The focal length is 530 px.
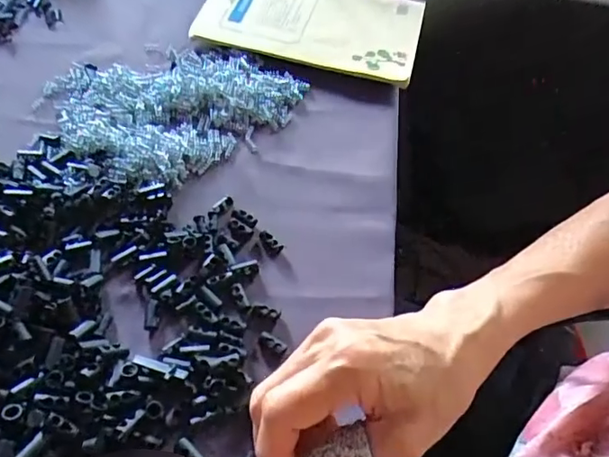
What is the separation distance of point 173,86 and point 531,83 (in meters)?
0.42

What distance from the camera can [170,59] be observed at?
47.6 centimetres

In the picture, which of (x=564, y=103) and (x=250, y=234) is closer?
(x=250, y=234)

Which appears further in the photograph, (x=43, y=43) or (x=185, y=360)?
(x=43, y=43)

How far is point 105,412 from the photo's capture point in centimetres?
30.2

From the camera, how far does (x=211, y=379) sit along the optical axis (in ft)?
1.04

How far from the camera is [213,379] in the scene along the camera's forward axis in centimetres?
31.6

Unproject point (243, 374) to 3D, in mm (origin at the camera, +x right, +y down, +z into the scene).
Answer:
(-36, 86, 324)

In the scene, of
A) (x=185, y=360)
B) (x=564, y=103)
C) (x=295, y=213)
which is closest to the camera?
(x=185, y=360)

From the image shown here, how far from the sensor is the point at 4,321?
1.029ft

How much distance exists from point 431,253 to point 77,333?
1.994ft

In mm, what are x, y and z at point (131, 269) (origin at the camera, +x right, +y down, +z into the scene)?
(-114, 27, 360)

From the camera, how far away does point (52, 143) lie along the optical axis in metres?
0.42

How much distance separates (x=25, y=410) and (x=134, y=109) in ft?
0.78

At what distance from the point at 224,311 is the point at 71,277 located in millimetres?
102

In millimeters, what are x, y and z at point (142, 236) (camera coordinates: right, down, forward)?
(-111, 5, 370)

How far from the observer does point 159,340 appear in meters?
0.34

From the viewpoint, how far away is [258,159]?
1.388ft

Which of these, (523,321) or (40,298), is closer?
(523,321)

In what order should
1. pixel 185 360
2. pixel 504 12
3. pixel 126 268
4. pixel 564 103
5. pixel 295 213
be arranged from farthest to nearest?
pixel 564 103
pixel 504 12
pixel 295 213
pixel 126 268
pixel 185 360

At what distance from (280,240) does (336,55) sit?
205 millimetres

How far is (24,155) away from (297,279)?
0.750ft

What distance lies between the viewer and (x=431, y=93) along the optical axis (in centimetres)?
62.8
